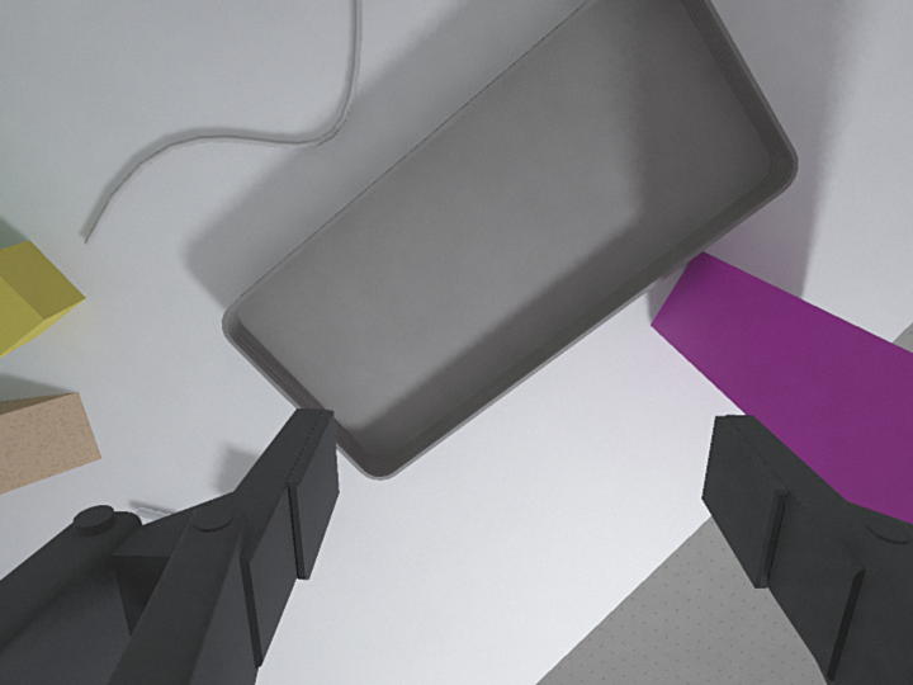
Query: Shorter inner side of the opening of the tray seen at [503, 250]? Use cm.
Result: 13.8
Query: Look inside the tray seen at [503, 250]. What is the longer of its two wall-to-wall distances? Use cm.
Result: 30.3
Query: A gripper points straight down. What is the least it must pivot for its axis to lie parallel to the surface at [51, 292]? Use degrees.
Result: 0
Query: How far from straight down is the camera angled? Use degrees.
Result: 20
